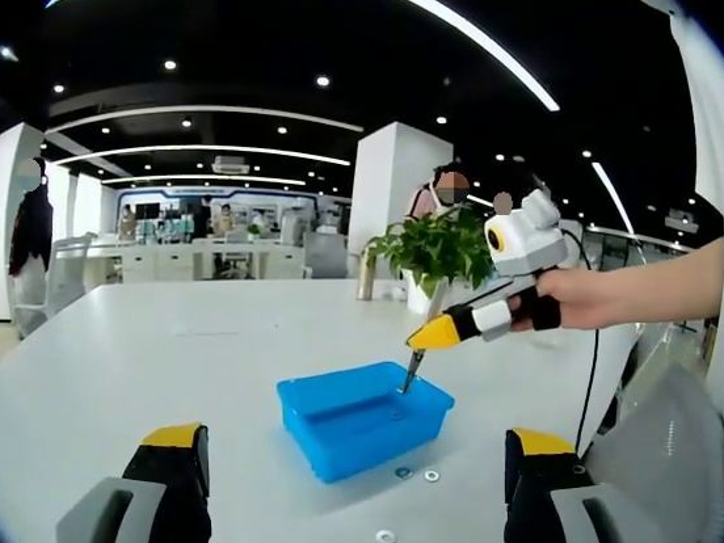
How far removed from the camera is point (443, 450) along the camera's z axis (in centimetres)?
25.8

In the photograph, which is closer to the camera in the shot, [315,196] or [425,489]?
[425,489]

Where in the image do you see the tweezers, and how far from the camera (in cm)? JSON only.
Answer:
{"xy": [413, 369], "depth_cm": 26.1}

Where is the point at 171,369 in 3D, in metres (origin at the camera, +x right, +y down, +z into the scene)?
(-0.310, 0.151, 0.350)

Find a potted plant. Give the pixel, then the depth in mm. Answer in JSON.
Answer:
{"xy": [437, 248], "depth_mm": 723}

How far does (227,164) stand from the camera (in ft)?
14.71

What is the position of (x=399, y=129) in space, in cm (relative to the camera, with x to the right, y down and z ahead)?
(43.5, -167.6, 292.7)

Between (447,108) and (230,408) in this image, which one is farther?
(447,108)

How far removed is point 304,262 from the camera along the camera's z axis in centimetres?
265.9

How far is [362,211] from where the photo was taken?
136.22 inches

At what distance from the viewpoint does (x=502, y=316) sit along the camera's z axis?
219 mm

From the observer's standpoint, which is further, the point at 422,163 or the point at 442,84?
the point at 422,163

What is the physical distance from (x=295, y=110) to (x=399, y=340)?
3.46 meters

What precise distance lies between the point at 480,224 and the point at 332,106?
300.1 cm

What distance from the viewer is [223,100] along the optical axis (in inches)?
102.52

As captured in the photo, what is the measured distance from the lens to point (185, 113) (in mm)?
2736

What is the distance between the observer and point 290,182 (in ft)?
16.32

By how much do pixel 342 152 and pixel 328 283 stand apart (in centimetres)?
405.1

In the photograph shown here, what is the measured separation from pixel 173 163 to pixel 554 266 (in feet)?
19.46
